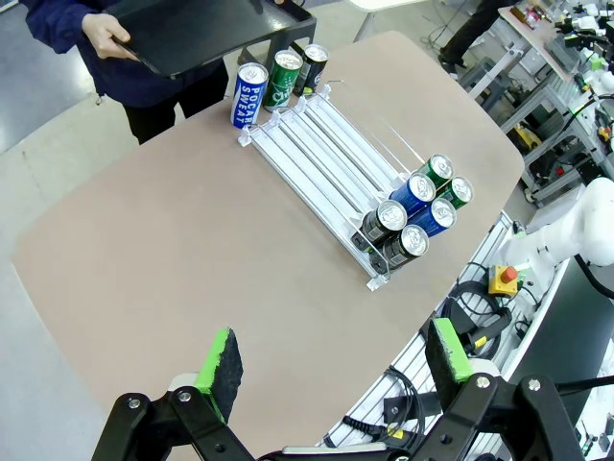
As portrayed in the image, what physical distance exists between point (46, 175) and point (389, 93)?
154.4 centimetres

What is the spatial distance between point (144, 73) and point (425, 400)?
991 mm

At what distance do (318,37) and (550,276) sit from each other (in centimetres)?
209.7

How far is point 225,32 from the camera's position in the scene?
0.573 m

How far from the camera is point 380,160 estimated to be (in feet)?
2.362

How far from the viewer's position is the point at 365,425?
0.649 meters

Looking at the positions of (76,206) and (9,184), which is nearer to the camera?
(76,206)

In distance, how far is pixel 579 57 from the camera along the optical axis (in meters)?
1.413

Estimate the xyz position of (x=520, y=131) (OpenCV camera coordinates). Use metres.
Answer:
(1.535, -0.743, 2.089)

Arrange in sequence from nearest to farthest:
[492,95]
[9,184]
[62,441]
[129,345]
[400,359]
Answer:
[129,345]
[400,359]
[62,441]
[9,184]
[492,95]

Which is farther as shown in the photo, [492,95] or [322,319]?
[492,95]

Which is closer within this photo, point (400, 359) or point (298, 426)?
point (298, 426)

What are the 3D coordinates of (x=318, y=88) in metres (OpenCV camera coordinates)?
(0.029, -0.336, 0.754)

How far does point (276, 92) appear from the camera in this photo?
64.0cm

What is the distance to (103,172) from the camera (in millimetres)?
545

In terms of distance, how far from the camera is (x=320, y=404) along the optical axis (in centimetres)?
52.1

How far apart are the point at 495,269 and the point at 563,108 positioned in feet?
4.442

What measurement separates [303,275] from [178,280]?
20.9cm

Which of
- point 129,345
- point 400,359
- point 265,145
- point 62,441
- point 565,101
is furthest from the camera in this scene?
point 565,101

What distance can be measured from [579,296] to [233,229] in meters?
1.110

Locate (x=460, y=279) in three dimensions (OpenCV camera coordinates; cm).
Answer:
(41.4, 12.1, 86.5)

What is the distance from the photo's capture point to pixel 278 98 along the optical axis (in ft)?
2.140

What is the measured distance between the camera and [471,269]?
88.6cm
